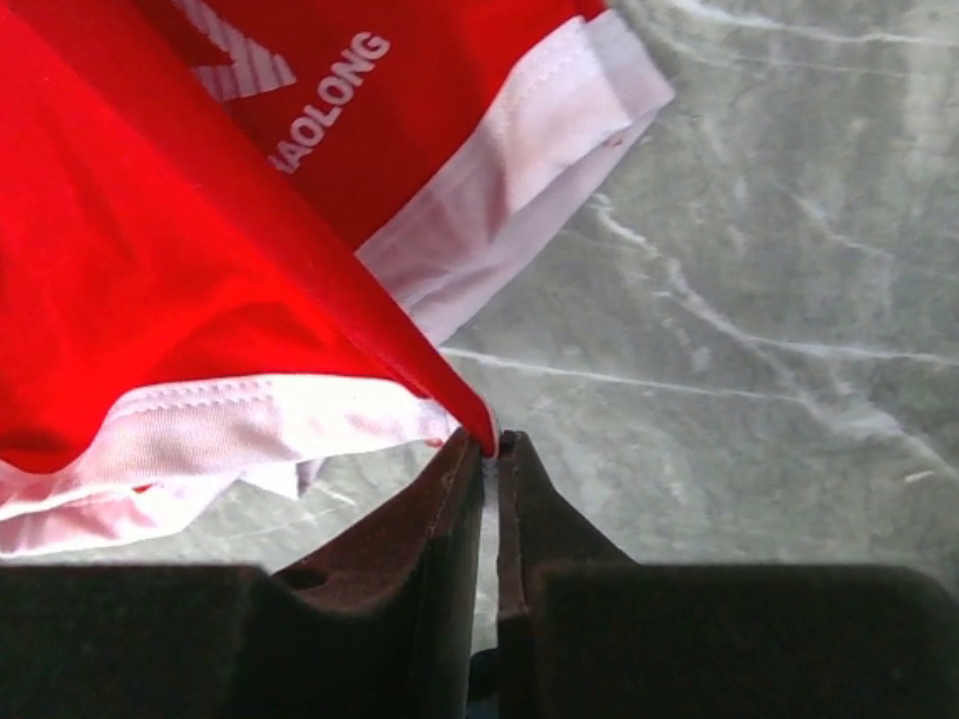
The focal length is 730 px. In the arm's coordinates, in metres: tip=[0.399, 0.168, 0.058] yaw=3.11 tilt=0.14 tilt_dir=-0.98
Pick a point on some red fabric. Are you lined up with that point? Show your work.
Red fabric: at (57, 238)
Where the gripper would land: (509, 296)
Offset right in the picture ≈ -0.096 m
Offset up in the picture ≈ 0.027 m
Picture right, in the arm's axes = (cos(yaw), sin(yaw)) = (cos(3.11), sin(3.11)) = (-1.000, 0.032)
Picture up, in the arm's axes = (-sin(yaw), cos(yaw)) = (-0.032, -1.000)
Move = offset right * picture right + offset up * picture up = -0.096 * (-1.000, 0.032) + 0.027 * (-0.032, -1.000) = (0.095, -0.030) m
Goal = tip + move = (0.399, 0.168) + (0.095, -0.030) = (0.494, 0.138) m
Distance to move = sqrt(0.095^2 + (-0.030)^2) = 0.100 m
Lined up (within 0.02 m)? 0.100 >= 0.02, so no
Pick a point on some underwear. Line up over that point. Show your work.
Underwear: at (328, 188)
Where the gripper would land: (509, 296)
Offset right in the picture ≈ -0.037 m
Offset up in the picture ≈ 0.037 m
Picture right, in the arm's axes = (cos(yaw), sin(yaw)) = (cos(3.11), sin(3.11)) = (-1.000, 0.032)
Picture up, in the arm's axes = (-sin(yaw), cos(yaw)) = (-0.032, -1.000)
Move = offset right * picture right + offset up * picture up = -0.037 * (-1.000, 0.032) + 0.037 * (-0.032, -1.000) = (0.036, -0.038) m
Goal = tip + move = (0.399, 0.168) + (0.036, -0.038) = (0.435, 0.130) m
Distance to move = sqrt(0.036^2 + (-0.038)^2) = 0.052 m
Lined up before moving (within 0.02 m)? 0.052 >= 0.02, so no
